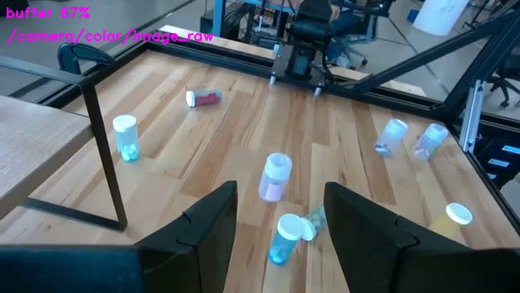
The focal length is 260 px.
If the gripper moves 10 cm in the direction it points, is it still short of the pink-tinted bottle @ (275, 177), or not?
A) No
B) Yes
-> B
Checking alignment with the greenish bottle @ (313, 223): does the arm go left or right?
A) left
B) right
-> B
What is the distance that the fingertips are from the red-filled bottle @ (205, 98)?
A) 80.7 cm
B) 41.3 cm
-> B
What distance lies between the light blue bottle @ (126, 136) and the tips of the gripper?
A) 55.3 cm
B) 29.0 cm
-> B
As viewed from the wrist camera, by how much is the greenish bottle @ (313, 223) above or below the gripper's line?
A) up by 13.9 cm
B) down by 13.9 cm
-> B
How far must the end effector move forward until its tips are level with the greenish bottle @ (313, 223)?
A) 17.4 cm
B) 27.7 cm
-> A
